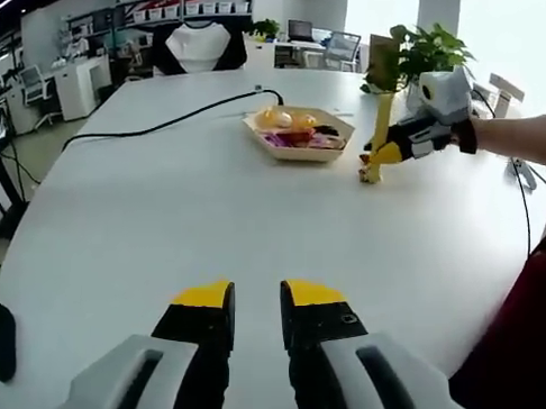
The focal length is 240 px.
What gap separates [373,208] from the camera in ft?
1.031

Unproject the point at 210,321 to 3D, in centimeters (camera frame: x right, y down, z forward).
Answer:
(-2.2, 4.3, 7.7)

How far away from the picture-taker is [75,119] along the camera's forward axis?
224.1cm

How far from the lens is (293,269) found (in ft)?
0.784

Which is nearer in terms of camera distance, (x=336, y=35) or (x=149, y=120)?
(x=149, y=120)

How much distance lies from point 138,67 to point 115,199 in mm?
4246

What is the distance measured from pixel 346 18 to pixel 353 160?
4.124 m

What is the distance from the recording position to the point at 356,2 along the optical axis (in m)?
2.603

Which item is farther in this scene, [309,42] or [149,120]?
[309,42]

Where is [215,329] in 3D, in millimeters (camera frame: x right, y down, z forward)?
(-19, 44, 72)

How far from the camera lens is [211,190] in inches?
12.63

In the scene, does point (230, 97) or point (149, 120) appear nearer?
point (149, 120)

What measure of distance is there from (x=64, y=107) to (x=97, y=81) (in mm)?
684

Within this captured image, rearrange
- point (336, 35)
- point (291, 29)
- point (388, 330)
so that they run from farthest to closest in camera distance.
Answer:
point (291, 29) > point (336, 35) > point (388, 330)

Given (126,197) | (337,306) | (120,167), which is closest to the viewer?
(337,306)

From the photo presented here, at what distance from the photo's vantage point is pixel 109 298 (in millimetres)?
185

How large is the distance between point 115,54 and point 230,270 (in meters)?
4.126

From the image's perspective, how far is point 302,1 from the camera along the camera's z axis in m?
3.586

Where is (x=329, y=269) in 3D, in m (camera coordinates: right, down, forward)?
(0.060, 0.069, 0.241)

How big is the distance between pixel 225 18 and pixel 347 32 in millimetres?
2360

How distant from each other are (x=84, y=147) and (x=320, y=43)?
327.8cm

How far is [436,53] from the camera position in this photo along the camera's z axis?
0.565 m

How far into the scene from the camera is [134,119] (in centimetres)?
49.3
